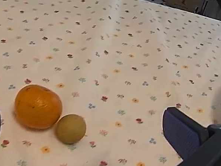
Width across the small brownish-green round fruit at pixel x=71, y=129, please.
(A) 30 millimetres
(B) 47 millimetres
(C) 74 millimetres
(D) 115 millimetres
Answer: (A) 30 millimetres
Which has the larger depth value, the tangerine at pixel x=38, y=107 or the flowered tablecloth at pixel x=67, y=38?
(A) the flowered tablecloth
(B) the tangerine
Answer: (A) the flowered tablecloth
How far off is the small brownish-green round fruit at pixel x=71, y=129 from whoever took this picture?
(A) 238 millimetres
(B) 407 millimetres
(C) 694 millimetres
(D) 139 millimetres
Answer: (A) 238 millimetres
